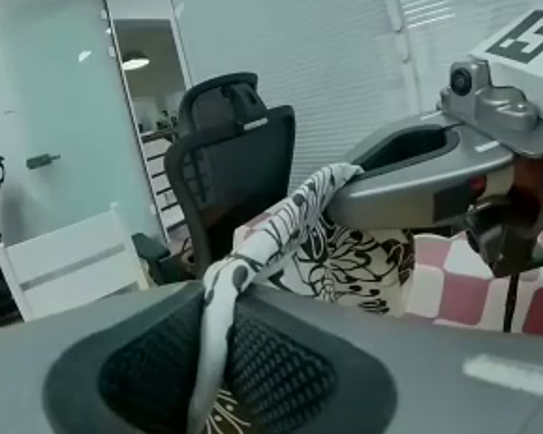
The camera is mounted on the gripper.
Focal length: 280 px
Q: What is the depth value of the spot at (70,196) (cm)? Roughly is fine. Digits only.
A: 183
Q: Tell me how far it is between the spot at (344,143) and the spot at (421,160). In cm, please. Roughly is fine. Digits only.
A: 100
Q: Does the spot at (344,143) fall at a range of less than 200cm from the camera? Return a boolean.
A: true
